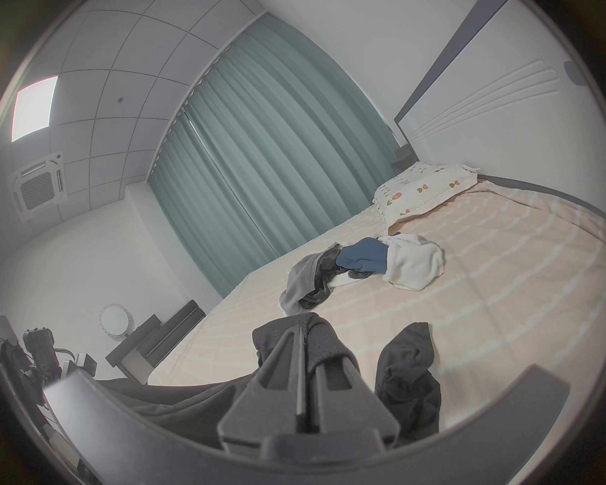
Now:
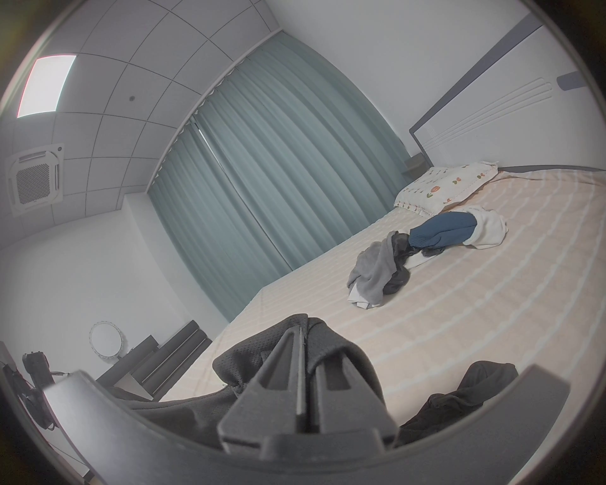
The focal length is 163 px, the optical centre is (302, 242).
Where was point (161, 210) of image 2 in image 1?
[161, 198]
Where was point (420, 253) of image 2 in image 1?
[347, 274]
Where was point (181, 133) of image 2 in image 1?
[174, 123]
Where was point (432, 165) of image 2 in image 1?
[417, 159]
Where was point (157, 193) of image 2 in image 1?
[156, 181]
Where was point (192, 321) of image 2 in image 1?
[192, 301]
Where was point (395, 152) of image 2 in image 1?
[383, 141]
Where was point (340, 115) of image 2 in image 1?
[324, 101]
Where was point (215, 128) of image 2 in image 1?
[204, 119]
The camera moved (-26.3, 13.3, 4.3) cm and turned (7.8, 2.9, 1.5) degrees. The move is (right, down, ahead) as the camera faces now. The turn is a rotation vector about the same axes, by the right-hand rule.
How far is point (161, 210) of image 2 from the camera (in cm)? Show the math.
Same point in image 1: (161, 198)
Lens distortion: too large to triangulate
Depth ≈ 221.4 cm
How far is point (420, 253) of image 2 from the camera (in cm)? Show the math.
Same point in image 1: (347, 274)
Lens distortion: too large to triangulate
Depth ≈ 46.2 cm
